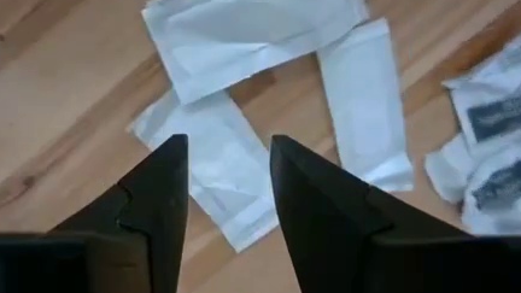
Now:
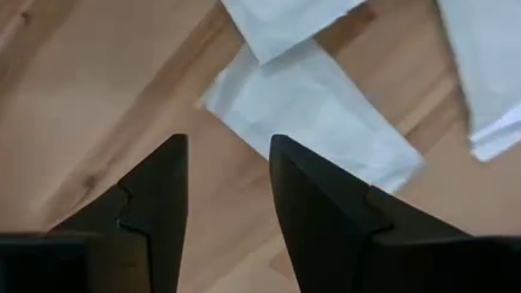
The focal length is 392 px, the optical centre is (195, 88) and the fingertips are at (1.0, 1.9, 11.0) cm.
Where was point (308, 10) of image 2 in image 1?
[223, 69]
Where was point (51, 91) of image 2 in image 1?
[10, 100]
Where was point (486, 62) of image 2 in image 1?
[355, 129]
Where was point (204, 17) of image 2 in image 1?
[143, 62]
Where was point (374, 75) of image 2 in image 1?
[270, 127]
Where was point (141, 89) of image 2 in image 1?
[84, 110]
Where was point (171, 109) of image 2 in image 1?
[106, 129]
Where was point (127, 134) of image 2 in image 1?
[66, 145]
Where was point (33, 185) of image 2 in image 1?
out of view
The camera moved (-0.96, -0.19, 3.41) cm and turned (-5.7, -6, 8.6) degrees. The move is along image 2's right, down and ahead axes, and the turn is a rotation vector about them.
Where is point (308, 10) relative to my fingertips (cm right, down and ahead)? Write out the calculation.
In image 1: (223, 69)
Lens distortion: small
Without the rotation = (223, 69) rotated by (5.7, 6, -8.6) degrees = (259, 22)
Parallax in x = 259 - 308 = -49 px
Pixels from centre = 259 - 195 = 64 px
Depth = (focal length * move right - pixels from centre * move ahead) / parallax = (392 * (-0.96) - 64 * 3.41) / (-49) = (-376.32 - 218.24) / (-49) = -594.56 / (-49) = 12.1 cm
Right of the camera = (x - centre x) * depth / focal length = (308 - 195) * 12.1 / 392 = 3.5 cm
Down from the camera = (y - centre y) * depth / focal length = (10 - 88) * 12.1 / 392 = -2.4 cm
Offset = (right, down, depth) - fingertips = (3.5, -2.4, 12.1) - (1.0, 1.9, 11.0) = (2.5, -4.3, 1.1) cm
If I closed now, would that point be between the fingertips? no
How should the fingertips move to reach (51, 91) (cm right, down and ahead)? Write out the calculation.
In image 1: (10, 100)
Lens distortion: small
Without the rotation = (10, 100) rotated by (5.7, 6, -8.6) degrees = (59, 85)
Parallax in x = 59 - 51 = 8 px, too small to triangulate
Depth ≈ 12.4 cm
Right of the camera = (x - centre x) * depth / focal length = (51 - 195) * 12.4 / 392 = -4.6 cm
Down from the camera = (y - centre y) * depth / focal length = (91 - 88) * 12.4 / 392 = 0.1 cm
Offset = (right, down, depth) - fingertips = (-4.6, 0.1, 12.4) - (1.0, 1.9, 11.0) = (-5.6, -1.8, 1.4) cm
If I closed now, would that point be between the fingertips? no
